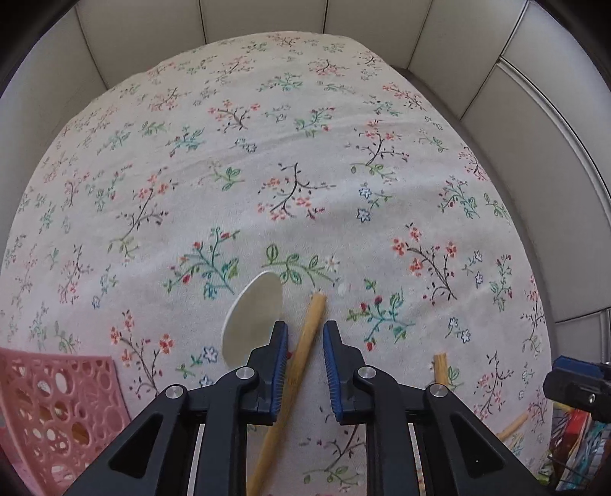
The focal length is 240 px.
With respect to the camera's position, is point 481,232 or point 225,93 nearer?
point 481,232

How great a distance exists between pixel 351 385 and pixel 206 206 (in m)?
0.141

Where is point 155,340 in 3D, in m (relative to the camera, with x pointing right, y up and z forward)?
(-0.093, -0.045, 0.119)

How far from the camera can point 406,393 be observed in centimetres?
7.0

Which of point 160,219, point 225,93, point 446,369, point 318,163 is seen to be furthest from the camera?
point 225,93

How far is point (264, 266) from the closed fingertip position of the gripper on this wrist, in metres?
0.044

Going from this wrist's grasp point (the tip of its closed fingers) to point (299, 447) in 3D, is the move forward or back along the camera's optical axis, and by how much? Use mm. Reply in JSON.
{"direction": "back", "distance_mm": 22}

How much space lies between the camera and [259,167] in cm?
16.3

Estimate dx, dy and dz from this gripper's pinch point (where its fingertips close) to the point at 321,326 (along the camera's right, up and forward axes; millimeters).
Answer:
(9, 2, 0)

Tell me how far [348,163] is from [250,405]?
169 mm

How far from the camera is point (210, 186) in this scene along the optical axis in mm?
155

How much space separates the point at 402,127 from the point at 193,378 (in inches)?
10.63

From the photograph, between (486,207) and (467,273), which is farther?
(486,207)

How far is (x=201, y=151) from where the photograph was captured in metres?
0.166

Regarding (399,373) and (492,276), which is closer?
(399,373)

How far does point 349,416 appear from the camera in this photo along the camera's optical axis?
0.065 meters

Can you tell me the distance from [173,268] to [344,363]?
117 millimetres

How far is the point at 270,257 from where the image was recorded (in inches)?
5.49

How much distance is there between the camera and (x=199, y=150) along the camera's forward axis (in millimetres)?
166

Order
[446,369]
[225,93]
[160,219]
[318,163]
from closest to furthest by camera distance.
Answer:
1. [446,369]
2. [160,219]
3. [318,163]
4. [225,93]

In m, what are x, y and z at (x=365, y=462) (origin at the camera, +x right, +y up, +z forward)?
(0.037, -0.122, 0.107)

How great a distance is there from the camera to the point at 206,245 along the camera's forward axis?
14.0 centimetres

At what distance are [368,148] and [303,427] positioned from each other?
0.209 meters

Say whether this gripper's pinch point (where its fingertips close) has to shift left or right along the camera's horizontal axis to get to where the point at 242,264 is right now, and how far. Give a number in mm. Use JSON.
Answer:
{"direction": "left", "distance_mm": 38}

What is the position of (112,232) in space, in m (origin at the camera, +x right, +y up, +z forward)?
(-0.156, 0.029, 0.140)

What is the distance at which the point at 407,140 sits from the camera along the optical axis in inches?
7.27

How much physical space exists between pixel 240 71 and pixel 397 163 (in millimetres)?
223
